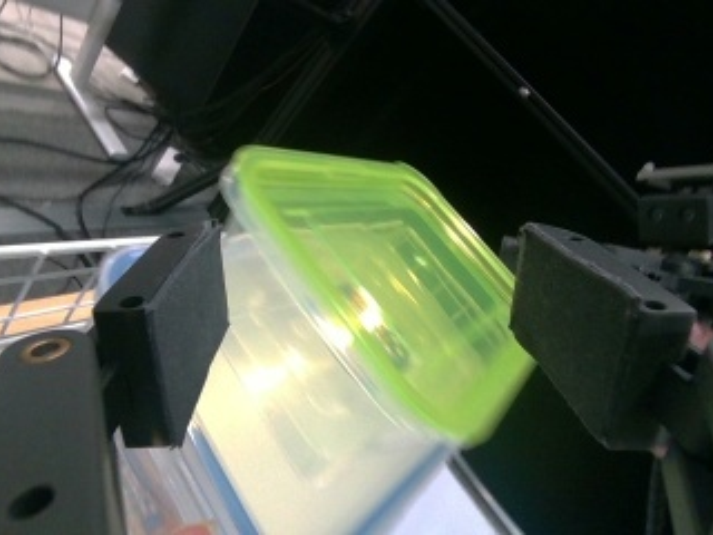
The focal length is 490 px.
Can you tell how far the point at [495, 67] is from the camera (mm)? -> Maybe 1225 millimeters.
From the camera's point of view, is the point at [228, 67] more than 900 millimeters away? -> yep
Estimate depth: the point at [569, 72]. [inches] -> Depth: 46.6 inches.
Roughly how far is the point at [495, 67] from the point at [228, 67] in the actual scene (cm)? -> About 88.6 centimeters.
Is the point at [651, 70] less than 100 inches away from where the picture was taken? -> yep
